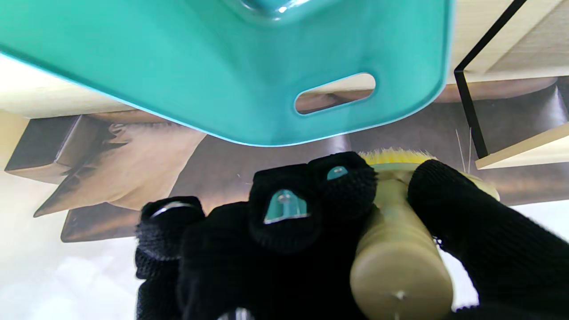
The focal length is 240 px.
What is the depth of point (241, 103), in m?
0.22
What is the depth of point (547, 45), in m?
0.32
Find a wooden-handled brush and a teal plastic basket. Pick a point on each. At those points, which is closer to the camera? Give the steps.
Wooden-handled brush: pixel (400, 278), depth ≈ 5.3 cm
Teal plastic basket: pixel (210, 62), depth ≈ 20.4 cm
Compare the depths: 5.3 < 20.4
Closer: wooden-handled brush
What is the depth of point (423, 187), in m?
0.08
